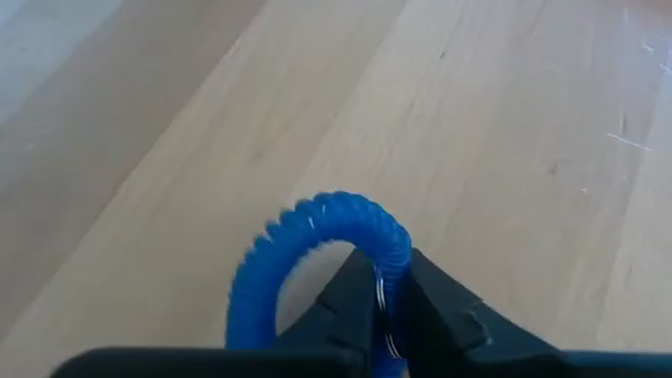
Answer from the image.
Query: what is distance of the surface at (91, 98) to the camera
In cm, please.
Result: 10.9 cm
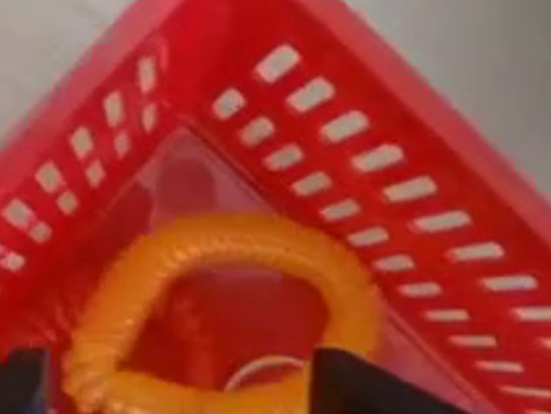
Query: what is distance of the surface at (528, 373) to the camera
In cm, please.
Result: 16.2 cm
